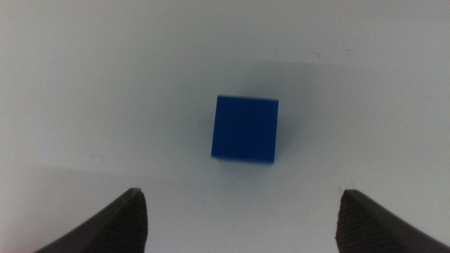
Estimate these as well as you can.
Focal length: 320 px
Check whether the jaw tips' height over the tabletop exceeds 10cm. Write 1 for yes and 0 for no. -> 1
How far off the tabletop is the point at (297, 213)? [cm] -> Around 0.0cm
